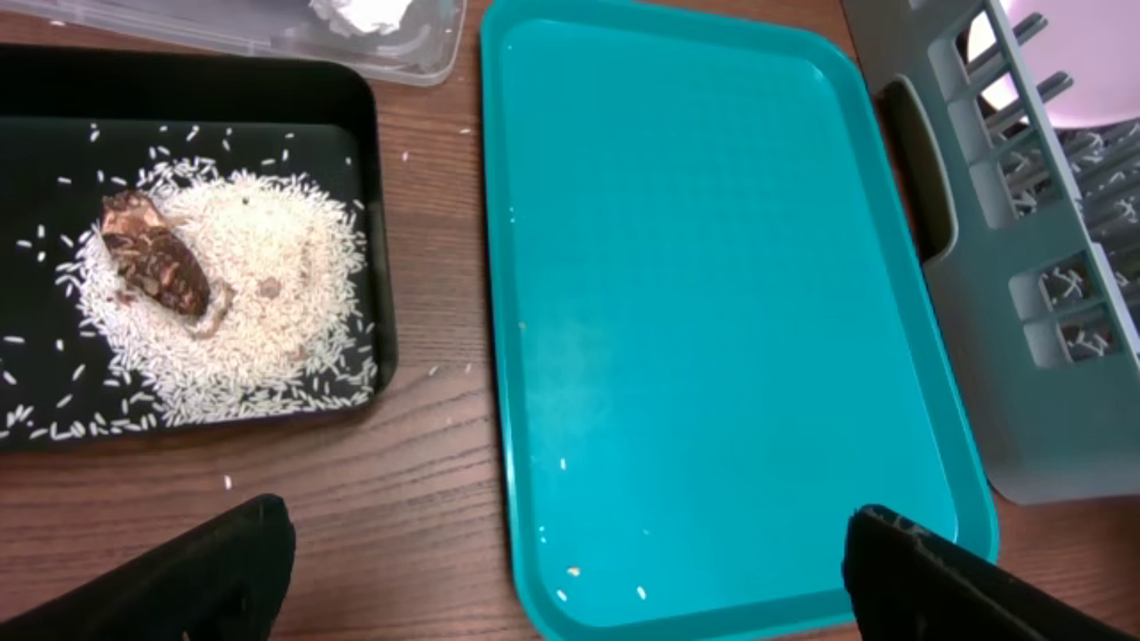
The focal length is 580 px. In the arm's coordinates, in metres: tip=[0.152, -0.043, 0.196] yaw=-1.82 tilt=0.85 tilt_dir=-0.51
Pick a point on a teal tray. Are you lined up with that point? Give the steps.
Teal tray: pixel (731, 406)
Spot straight below the gripper: (447, 530)
Offset right in the image ~ 0.161 m
Offset up in the image ~ 0.071 m
Image right, in the arm's axes = (cos(yaw), sin(yaw)) = (cos(-1.82), sin(-1.82)) = (-0.247, -0.969)
Image up, in the arm's axes = (-sin(yaw), cos(yaw)) = (0.969, -0.247)
Move = offset right * image right + offset up * image up = 0.161 * (-0.247, -0.969) + 0.071 * (0.969, -0.247) = (0.029, -0.174) m
Target = tip + move = (0.152, -0.043) + (0.029, -0.174) = (0.181, -0.217) m
Length of the move = sqrt(0.029**2 + (-0.174)**2) = 0.176 m
Lined up (within 0.02 m)? 0.176 >= 0.02, so no
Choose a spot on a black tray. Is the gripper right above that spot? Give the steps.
Black tray: pixel (73, 88)
Spot straight below the gripper: (447, 530)
Offset right in the image ~ -0.197 m
Offset up in the image ~ 0.198 m
Image right, in the arm's axes = (cos(yaw), sin(yaw)) = (cos(-1.82), sin(-1.82)) = (-0.247, -0.969)
Image up, in the arm's axes = (-sin(yaw), cos(yaw)) = (0.969, -0.247)
Move = offset right * image right + offset up * image up = -0.197 * (-0.247, -0.969) + 0.198 * (0.969, -0.247) = (0.241, 0.142) m
Target = tip + move = (0.152, -0.043) + (0.241, 0.142) = (0.393, 0.099) m
Length of the move = sqrt(0.241**2 + 0.142**2) = 0.280 m
Lined up (within 0.02 m)? 0.280 >= 0.02, so no
